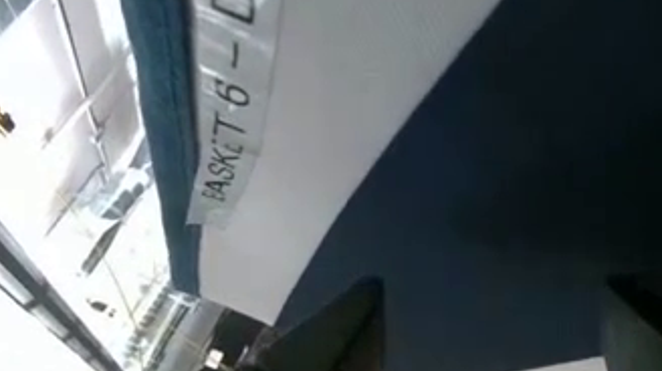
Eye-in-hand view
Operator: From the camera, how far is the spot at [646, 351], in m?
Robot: The spot at [646, 351] sits about 0.081 m away.
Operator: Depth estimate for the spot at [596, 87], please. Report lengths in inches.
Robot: Depth: 3.1 in.
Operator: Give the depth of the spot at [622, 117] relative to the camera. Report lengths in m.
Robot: Maybe 0.080 m.
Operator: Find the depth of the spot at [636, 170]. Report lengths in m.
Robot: It's 0.086 m away.
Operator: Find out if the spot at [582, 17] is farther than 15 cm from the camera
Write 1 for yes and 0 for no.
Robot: 0
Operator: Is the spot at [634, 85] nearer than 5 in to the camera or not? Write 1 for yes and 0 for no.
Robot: 1
